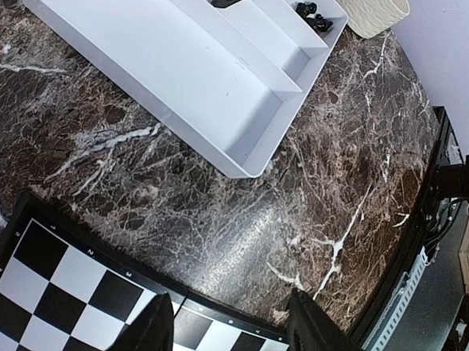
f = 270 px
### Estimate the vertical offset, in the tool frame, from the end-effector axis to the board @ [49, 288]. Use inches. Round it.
down 2 inches

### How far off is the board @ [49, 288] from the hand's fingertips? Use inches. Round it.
roughly 6 inches

